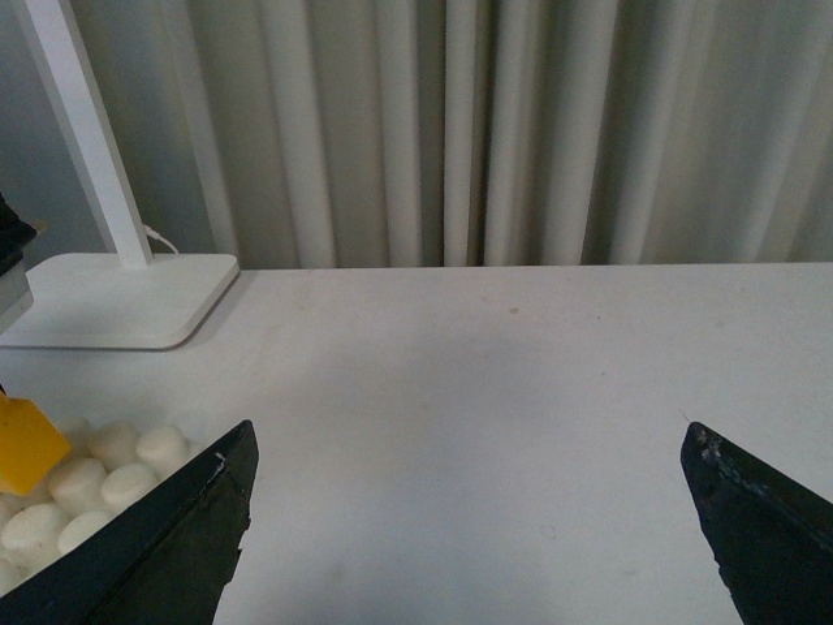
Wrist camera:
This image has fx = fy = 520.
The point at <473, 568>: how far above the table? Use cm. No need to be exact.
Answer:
0 cm.
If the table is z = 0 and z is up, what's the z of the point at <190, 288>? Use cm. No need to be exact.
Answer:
2 cm.
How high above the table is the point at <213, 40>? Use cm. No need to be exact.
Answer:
23 cm.
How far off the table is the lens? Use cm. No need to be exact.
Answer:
25 cm.
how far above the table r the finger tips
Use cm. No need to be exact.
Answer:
18 cm.
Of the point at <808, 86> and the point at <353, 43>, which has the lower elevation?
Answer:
The point at <808, 86>.
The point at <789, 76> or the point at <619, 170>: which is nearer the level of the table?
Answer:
The point at <619, 170>.
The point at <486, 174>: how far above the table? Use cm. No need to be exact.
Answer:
10 cm.
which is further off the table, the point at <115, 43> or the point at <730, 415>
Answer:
The point at <115, 43>.
